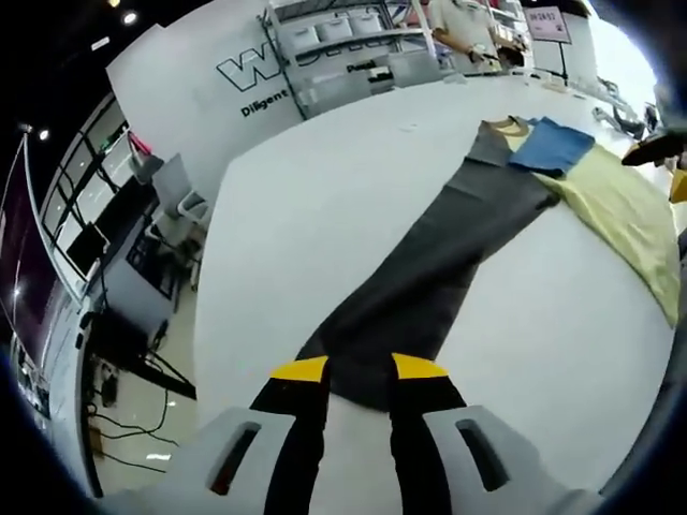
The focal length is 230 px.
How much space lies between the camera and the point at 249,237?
31.5 cm

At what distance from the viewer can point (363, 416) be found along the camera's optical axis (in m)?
0.124

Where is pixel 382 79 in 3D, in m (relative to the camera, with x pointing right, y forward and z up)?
(0.344, 1.804, 1.815)

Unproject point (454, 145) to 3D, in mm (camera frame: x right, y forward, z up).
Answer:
(176, 319, 186)

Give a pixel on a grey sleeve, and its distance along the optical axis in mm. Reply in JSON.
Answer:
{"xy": [429, 258], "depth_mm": 189}

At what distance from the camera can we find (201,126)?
5.632ft

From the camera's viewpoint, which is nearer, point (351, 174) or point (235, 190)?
point (351, 174)

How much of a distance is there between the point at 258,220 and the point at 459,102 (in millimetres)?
646

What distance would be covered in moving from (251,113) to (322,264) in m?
2.533

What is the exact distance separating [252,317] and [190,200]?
1.744 m

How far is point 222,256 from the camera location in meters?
0.308

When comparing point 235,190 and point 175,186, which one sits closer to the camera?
point 235,190

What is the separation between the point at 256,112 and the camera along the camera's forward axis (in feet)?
6.426

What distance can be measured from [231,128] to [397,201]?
8.182 ft

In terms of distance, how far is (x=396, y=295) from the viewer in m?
0.173

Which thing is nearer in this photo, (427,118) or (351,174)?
(351,174)

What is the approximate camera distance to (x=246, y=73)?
64.66 inches

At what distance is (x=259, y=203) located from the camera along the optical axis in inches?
15.17
